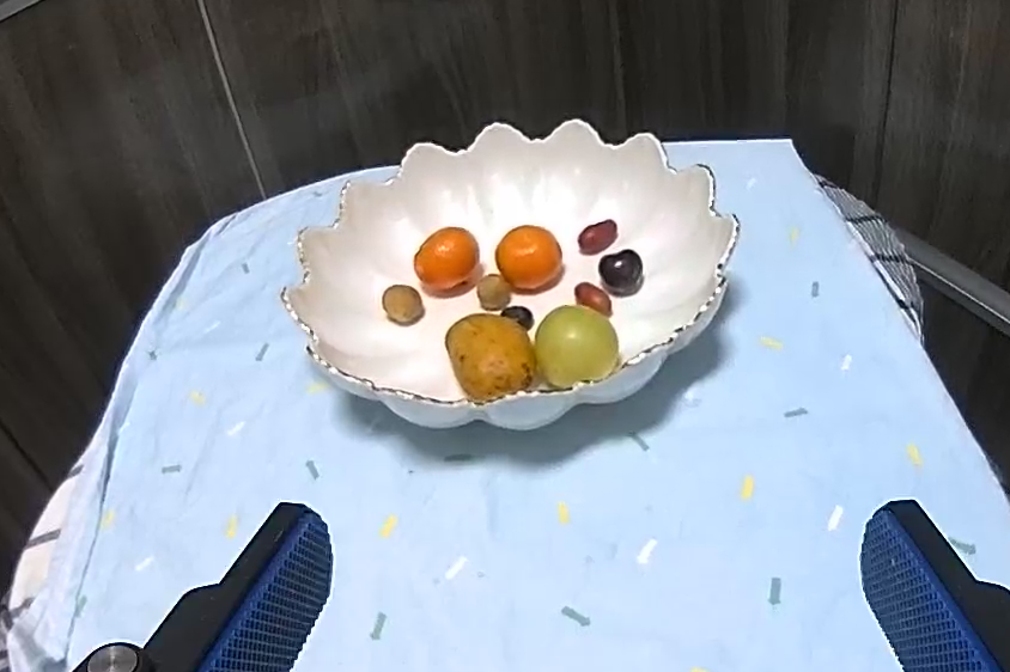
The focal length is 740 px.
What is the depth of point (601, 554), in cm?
35.1
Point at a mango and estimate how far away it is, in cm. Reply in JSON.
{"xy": [490, 356], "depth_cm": 40.7}
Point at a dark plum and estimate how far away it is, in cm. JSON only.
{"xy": [621, 270], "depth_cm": 48.3}
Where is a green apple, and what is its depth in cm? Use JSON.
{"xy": [576, 344], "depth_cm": 40.6}
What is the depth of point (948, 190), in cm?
53.9
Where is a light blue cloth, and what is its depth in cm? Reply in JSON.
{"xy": [585, 617], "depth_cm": 32.4}
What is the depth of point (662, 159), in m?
0.52
